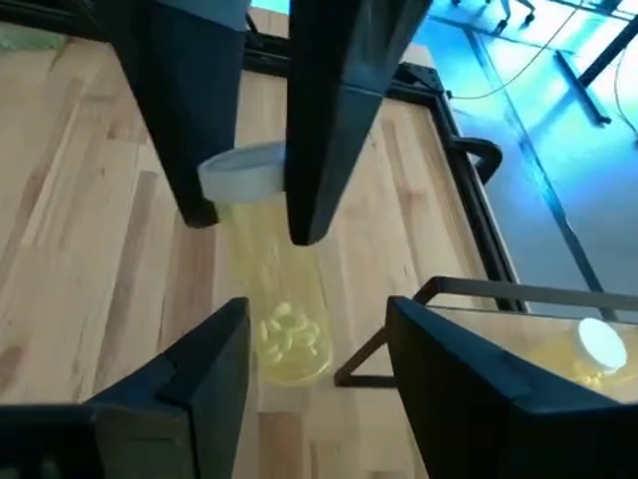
Prompt: From the camera's viewpoint, is the yellow bottle at pixel column 274, row 285 closer in than the point at column 84, row 250?
Response: yes

Prompt: From the camera's viewpoint, is the point at column 1, row 218 closer in than the point at column 590, row 119?
Response: yes

Prompt: From the camera's viewpoint, is the point at column 460, row 457 closer in than the point at column 437, row 23?
Response: yes

Prompt: From the camera's viewpoint, is the point at column 524, row 390 closer in than the point at column 351, row 131?
Response: yes

Prompt: The yellow bottle at pixel column 274, row 285 and the point at column 460, row 457: distance, in centimetres? Leave out the unit.
Response: 5.5

Prompt: Determine the distance from the point at column 1, row 218 to the point at column 437, row 23. Give it in centimetres. Leave out the unit.
Response: 307.4

